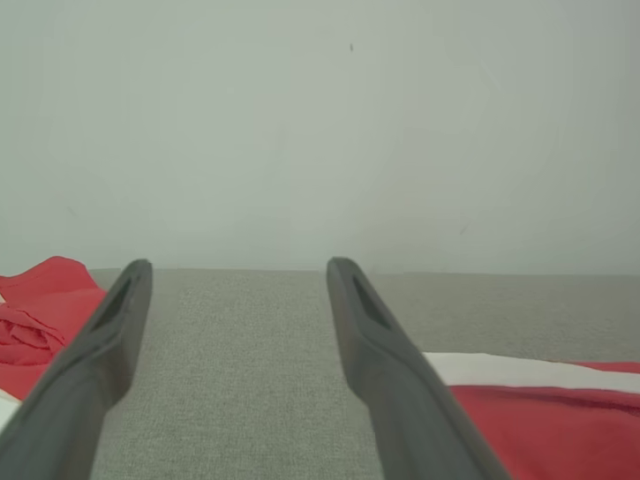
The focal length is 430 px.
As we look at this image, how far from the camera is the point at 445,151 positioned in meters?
0.635

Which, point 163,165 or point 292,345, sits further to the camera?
point 163,165

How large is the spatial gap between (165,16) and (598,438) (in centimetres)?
59.1

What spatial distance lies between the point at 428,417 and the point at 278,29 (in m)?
0.567

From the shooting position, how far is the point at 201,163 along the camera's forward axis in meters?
0.597

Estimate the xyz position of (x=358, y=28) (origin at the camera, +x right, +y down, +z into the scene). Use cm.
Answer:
(4.6, -26.4, 56.8)

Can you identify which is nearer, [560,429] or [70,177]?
[560,429]

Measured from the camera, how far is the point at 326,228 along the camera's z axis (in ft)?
2.141

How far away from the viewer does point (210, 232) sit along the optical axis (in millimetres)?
632

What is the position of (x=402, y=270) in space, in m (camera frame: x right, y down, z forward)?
(0.123, 0.047, 0.690)

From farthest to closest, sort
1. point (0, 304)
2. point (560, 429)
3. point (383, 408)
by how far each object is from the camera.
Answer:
point (0, 304)
point (560, 429)
point (383, 408)

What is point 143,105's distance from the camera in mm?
560

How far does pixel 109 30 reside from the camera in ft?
1.720

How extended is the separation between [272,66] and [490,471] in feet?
1.873

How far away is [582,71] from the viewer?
2.038ft

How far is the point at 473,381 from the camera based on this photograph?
0.288 metres

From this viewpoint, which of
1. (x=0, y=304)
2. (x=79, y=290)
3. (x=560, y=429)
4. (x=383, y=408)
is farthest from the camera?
(x=79, y=290)

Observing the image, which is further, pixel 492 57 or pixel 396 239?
pixel 396 239

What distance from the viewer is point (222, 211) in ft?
2.048

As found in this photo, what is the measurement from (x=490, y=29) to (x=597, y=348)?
40.3 cm

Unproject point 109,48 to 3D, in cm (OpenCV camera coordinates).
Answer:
(-27.3, -25.3, 53.1)

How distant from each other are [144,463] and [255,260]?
0.428m

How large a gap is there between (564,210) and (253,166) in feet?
1.467
